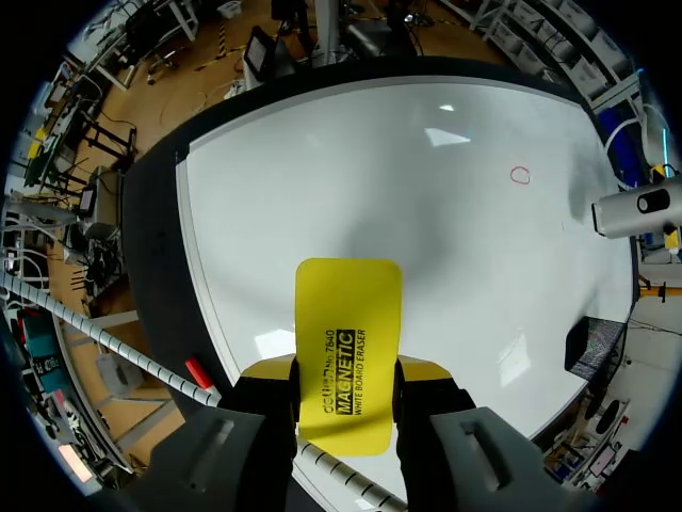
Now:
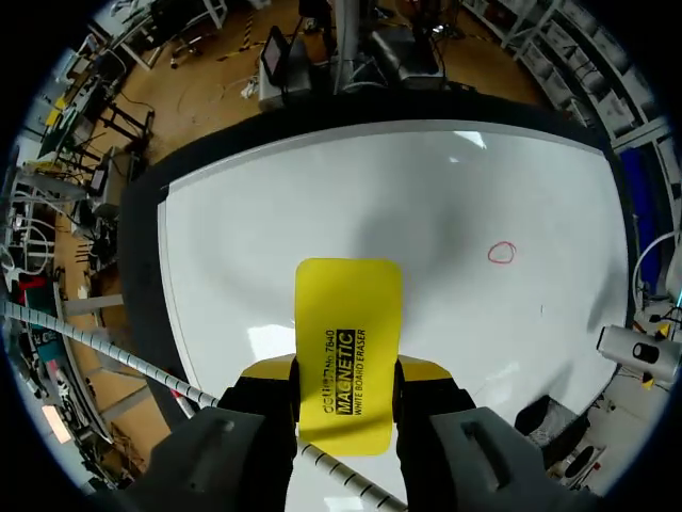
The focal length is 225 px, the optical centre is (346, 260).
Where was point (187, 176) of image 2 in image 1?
[211, 132]
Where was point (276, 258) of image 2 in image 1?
[326, 186]
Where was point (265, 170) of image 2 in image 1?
[302, 113]
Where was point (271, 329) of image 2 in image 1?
hidden
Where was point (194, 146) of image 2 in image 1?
[215, 107]
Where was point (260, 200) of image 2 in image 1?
[301, 137]
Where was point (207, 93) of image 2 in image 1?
[189, 103]
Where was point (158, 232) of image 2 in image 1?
[177, 191]
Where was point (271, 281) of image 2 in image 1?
[323, 209]
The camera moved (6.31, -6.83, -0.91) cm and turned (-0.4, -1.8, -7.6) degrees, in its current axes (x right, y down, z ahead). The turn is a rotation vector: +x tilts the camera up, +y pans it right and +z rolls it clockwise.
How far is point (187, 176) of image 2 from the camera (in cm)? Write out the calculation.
Match in image 1: (211, 132)
Lens distortion: too large to triangulate
Depth by eye ~ 20.9 cm
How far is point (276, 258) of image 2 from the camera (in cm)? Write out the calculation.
Match in image 1: (326, 186)
Lens distortion: small
With the camera's turn undone = (326, 186) rotated by (0.4, 1.8, 7.6) degrees = (343, 183)
Disparity in y = 183 - 258 = -75 px
Pixels from centre = 183 - 260 = -77 px
Depth = (focal length * move down - pixels from centre * move ahead) / disparity = (225 * (-6.83) - (-77) * (-0.91)) / (-75) = (-1536.75 - 70.07) / (-75) = -1606.82 / (-75) = 21.4 cm
